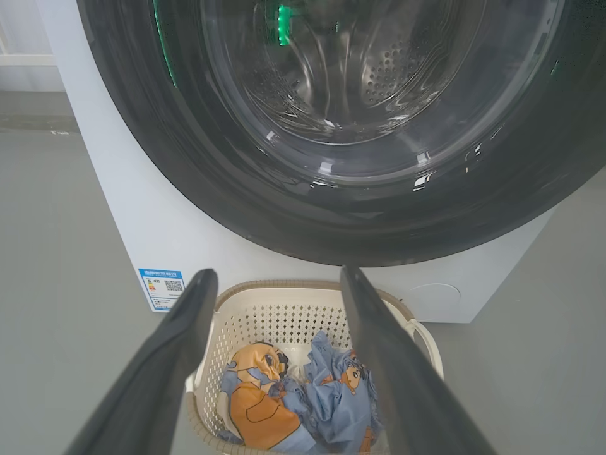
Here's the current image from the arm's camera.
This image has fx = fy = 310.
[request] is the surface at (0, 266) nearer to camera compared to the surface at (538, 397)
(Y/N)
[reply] N
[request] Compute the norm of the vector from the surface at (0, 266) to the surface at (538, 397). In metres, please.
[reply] The real-world distance between the surface at (0, 266) and the surface at (538, 397) is approximately 1.005 m.
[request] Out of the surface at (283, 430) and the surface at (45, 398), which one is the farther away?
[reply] Comparing how far the surface at (283, 430) and the surface at (45, 398) are from the camera, the farther is the surface at (45, 398).
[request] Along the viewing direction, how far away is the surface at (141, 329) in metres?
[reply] The distance from the camera to the surface at (141, 329) comes out to 0.518 m.
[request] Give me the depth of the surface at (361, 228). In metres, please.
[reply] The range from the camera to the surface at (361, 228) is 0.367 m.
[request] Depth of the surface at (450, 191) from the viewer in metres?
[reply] The distance from the camera to the surface at (450, 191) is 0.343 m.
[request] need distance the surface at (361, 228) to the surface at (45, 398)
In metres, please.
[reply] The estimated distance from the surface at (45, 398) to the surface at (361, 228) is 0.507 m.
